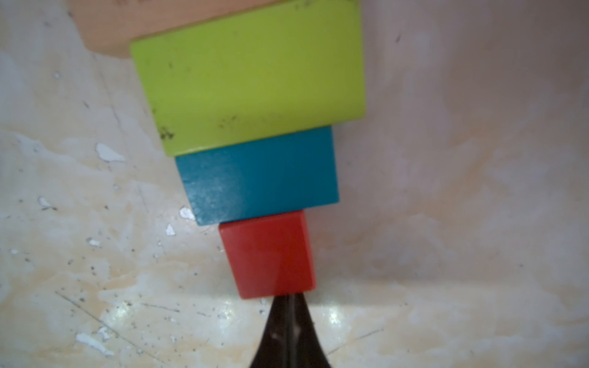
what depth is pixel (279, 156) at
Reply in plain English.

The picture puts pixel (279, 156) at a depth of 6.3 cm.

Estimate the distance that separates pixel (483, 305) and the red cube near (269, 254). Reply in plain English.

The distance separating pixel (483, 305) and the red cube near (269, 254) is roughly 10.5 cm.

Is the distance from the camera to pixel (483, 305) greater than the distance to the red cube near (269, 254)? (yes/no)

Yes.

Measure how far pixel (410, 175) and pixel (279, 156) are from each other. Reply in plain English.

Pixel (410, 175) and pixel (279, 156) are 5.2 cm apart.

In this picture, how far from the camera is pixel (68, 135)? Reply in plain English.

The range from the camera to pixel (68, 135) is 7.8 cm.

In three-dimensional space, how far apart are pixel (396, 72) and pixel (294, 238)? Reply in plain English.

A string stretched from pixel (396, 72) to pixel (294, 238) would measure 6.2 cm.

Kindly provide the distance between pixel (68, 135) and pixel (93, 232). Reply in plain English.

The Euclidean distance from pixel (68, 135) to pixel (93, 232) measures 3.9 cm.

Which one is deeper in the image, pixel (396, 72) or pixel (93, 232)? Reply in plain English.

In terms of distance to the camera, between pixel (93, 232) and pixel (396, 72) the larger belongs to pixel (93, 232).

